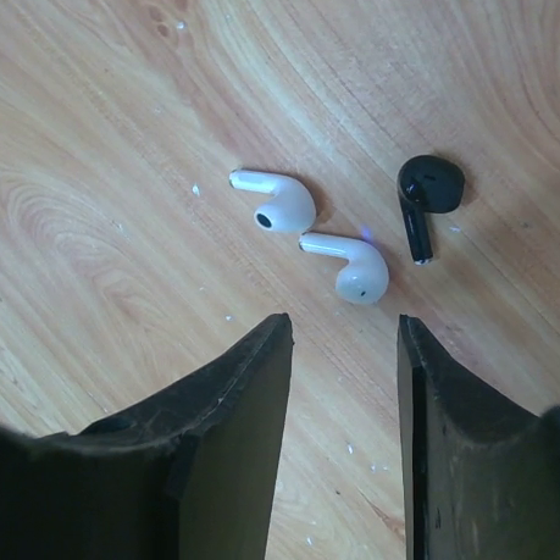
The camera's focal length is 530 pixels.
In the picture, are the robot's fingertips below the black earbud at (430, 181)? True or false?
True
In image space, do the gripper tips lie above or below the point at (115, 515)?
Above
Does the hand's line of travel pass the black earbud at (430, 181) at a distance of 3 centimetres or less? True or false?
False
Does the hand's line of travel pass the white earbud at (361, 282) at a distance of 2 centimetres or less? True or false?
True
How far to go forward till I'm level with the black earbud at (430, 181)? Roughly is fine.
1 inch
